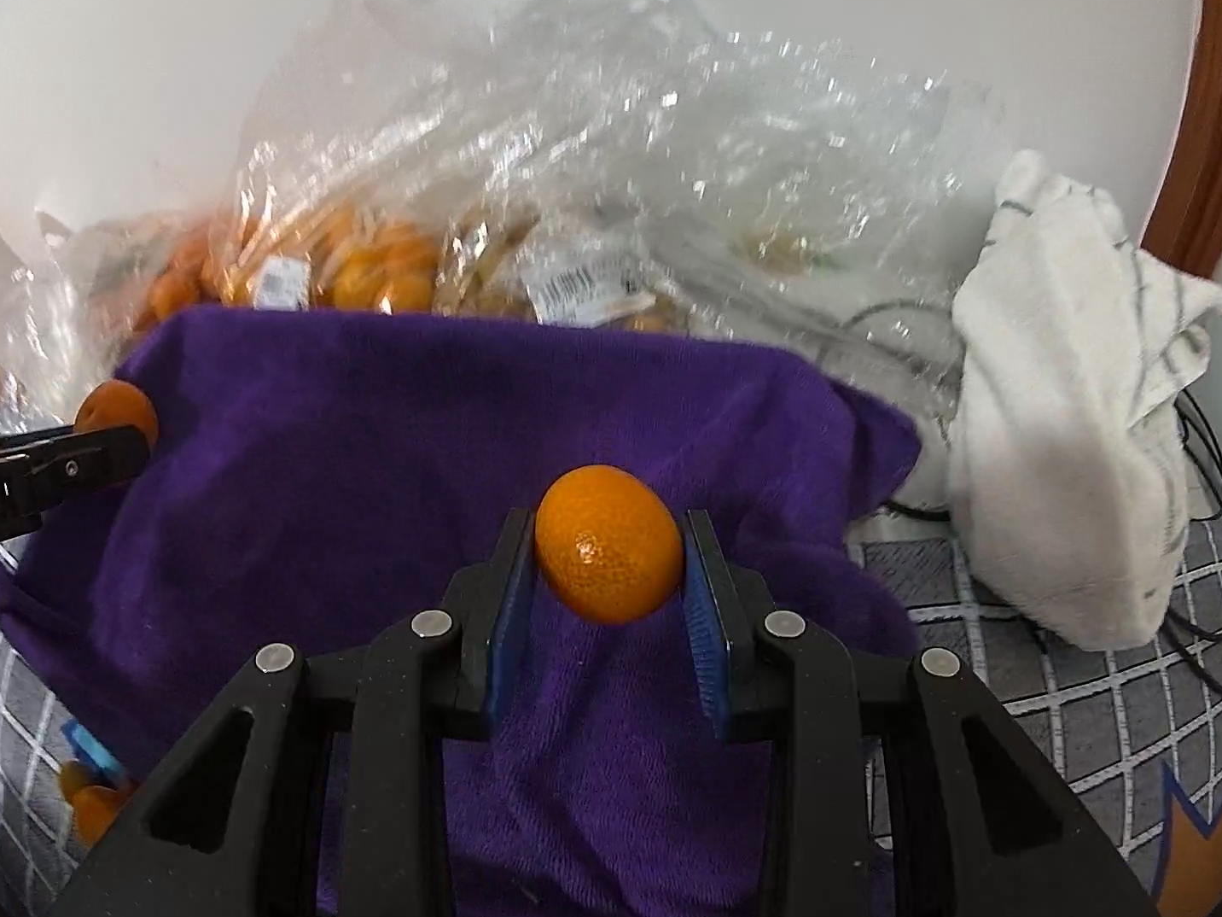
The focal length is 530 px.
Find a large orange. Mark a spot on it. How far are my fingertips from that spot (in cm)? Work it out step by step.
Where the fingertips would meet: at (612, 536), depth ≈ 12.9 cm
Large orange: at (608, 547), depth ≈ 10.1 cm
Forward = object depth − fingertip depth = 10.1 − 12.9 = -2.8 cm
Right of the fingertips ≈ -0.1 cm
Down from the fingertips ≈ -0.6 cm
Distance = √(forward² + right² + down²) = √((-2.8)² + (-0.1)² + (-0.6)²) = 2.9 cm
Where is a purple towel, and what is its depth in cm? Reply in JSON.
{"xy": [334, 463], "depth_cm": 19.8}
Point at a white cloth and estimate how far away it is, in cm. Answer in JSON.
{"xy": [1059, 347], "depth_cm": 13.7}
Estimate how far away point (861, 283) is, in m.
0.246
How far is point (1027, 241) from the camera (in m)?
0.167
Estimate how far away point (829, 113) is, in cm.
20.3
